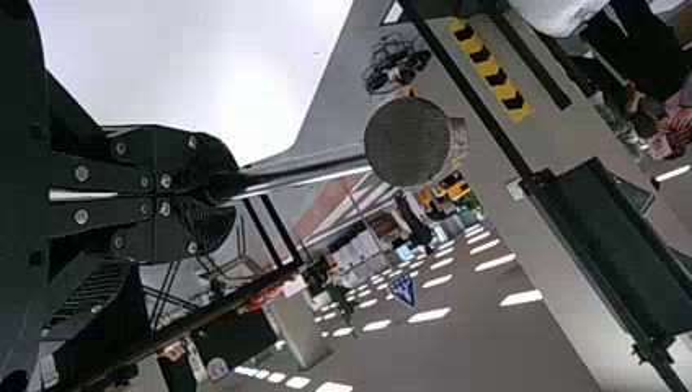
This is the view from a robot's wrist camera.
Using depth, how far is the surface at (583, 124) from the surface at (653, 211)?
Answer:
0.71 metres
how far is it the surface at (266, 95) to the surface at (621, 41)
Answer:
3.35 metres
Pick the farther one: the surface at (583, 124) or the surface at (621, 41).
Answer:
the surface at (621, 41)
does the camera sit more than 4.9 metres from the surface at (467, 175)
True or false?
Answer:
false
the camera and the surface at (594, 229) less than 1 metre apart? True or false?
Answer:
false
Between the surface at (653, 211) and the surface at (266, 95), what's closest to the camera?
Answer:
the surface at (266, 95)
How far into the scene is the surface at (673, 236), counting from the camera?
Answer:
2.24 metres
